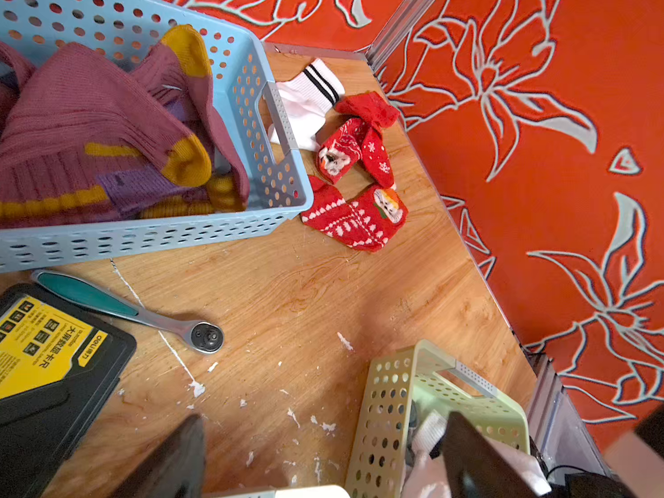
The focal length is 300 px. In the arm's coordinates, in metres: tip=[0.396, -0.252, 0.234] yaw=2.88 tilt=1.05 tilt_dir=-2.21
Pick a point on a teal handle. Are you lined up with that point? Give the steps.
Teal handle: at (77, 291)
Where the gripper would land if it went straight down: (187, 423)
Error right in the image ~ -0.100 m
Error up in the image ~ 0.086 m
Image right, in the arm's axes = (cos(yaw), sin(yaw)) = (cos(2.88), sin(2.88)) = (-0.966, 0.259)
Image up, in the arm's axes = (-sin(yaw), cos(yaw)) = (-0.259, -0.966)
Move = error right * image right + error up * image up = -0.100 * (-0.966, 0.259) + 0.086 * (-0.259, -0.966) = (0.074, -0.109) m
Goal = tip + move = (0.396, -0.252) + (0.074, -0.109) = (0.470, -0.361) m
Distance to move = sqrt(0.074**2 + (-0.109)**2) = 0.132 m
Lined up (within 0.02 m)? 0.132 >= 0.02, so no
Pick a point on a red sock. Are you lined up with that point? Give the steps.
Red sock: at (363, 222)
Where the gripper would land if it went straight down: (187, 423)
Error right in the image ~ 0.193 m
Error up in the image ~ 0.242 m
Image right, in the arm's axes = (cos(yaw), sin(yaw)) = (cos(2.88), sin(2.88)) = (-0.966, 0.259)
Image up, in the arm's axes = (-sin(yaw), cos(yaw)) = (-0.259, -0.966)
Move = error right * image right + error up * image up = 0.193 * (-0.966, 0.259) + 0.242 * (-0.259, -0.966) = (-0.249, -0.184) m
Goal = tip + move = (0.396, -0.252) + (-0.249, -0.184) = (0.147, -0.436) m
Distance to move = sqrt((-0.249)**2 + (-0.184)**2) = 0.310 m
Lined up (within 0.02 m)? 0.310 >= 0.02, so no
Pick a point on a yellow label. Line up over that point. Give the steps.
Yellow label: at (20, 358)
Where the gripper would land if it went straight down: (187, 423)
Error right in the image ~ -0.114 m
Error up in the image ~ 0.036 m
Image right, in the arm's axes = (cos(yaw), sin(yaw)) = (cos(2.88), sin(2.88)) = (-0.966, 0.259)
Image up, in the arm's axes = (-sin(yaw), cos(yaw)) = (-0.259, -0.966)
Move = error right * image right + error up * image up = -0.114 * (-0.966, 0.259) + 0.036 * (-0.259, -0.966) = (0.101, -0.064) m
Goal = tip + move = (0.396, -0.252) + (0.101, -0.064) = (0.497, -0.316) m
Distance to move = sqrt(0.101**2 + (-0.064)**2) = 0.120 m
Lined up to begin with (within 0.02 m)? 0.120 >= 0.02, so no
